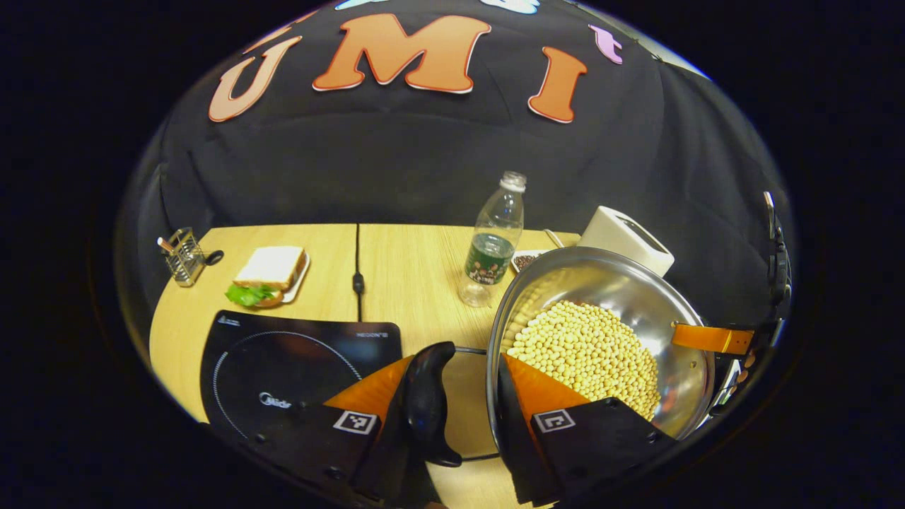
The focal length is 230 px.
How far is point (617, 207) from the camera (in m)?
0.67
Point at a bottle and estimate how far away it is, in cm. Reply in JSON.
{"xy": [500, 218], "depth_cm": 22.9}
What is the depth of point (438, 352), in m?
0.13
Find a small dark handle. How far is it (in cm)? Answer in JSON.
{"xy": [425, 394], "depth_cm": 9.0}
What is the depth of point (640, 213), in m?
0.68
